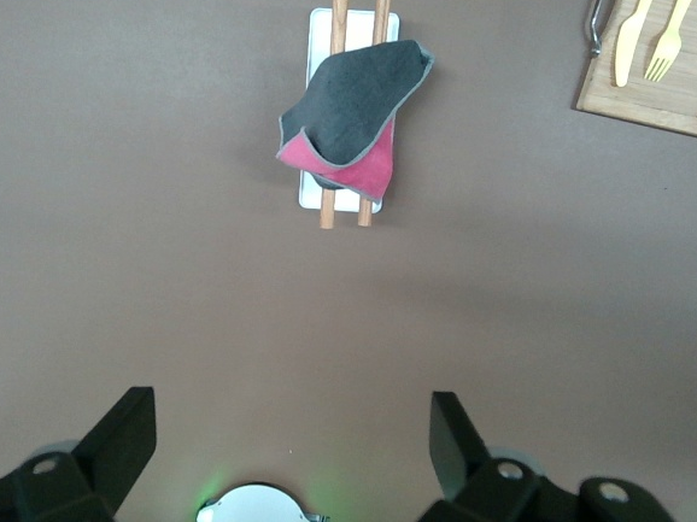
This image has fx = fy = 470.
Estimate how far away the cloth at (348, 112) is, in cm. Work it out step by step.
Real size ≈ 14.6 cm
Edges: (321, 185), (373, 46)
Apparent size = √((373 − 321)² + (185 − 46)²) = 148 px
Distance from the camera = focal length × real size ÷ apparent size = 470 × 14.6 ÷ 148 = 46.4 cm
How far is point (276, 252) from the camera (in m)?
0.629
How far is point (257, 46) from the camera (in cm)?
57.2
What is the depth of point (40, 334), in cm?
66.5
